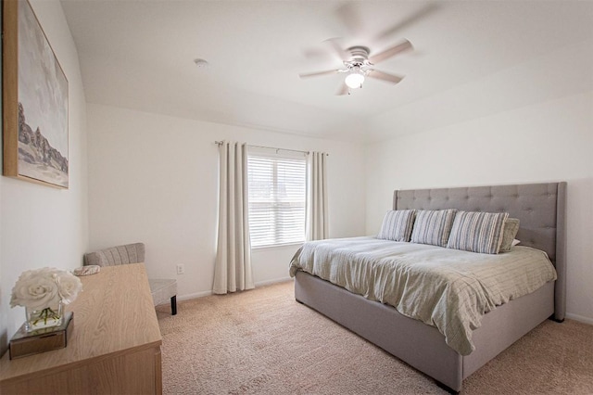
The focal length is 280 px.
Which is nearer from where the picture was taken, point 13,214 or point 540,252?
point 13,214

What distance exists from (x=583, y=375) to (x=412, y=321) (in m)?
1.25

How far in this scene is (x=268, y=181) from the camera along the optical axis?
13.8 ft

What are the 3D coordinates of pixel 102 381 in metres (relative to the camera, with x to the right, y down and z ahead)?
(-0.65, 0.61, 0.92)

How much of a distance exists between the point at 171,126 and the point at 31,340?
3002 millimetres

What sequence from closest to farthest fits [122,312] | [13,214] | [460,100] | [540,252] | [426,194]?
[13,214]
[122,312]
[540,252]
[460,100]
[426,194]

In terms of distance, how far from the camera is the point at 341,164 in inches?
195

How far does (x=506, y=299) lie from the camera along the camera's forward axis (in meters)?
2.10

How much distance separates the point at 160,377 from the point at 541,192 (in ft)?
12.3

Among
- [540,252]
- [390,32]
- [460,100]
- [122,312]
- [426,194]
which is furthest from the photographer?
[426,194]

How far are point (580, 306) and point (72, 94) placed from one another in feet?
16.7

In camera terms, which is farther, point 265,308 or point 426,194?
point 426,194

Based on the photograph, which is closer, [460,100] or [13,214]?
[13,214]

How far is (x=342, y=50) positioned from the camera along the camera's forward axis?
2064 mm

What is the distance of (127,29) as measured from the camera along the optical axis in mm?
2133

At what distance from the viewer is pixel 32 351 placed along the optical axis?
2.96 feet

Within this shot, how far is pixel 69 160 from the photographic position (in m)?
2.04

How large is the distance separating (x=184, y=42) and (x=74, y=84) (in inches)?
38.4

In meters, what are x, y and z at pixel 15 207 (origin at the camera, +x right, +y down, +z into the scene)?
(-1.06, 0.04, 1.04)

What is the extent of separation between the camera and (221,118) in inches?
145

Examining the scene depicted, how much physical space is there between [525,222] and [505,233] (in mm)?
480

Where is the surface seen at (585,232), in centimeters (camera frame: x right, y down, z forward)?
(292, 35, 279)

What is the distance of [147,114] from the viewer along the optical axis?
333cm
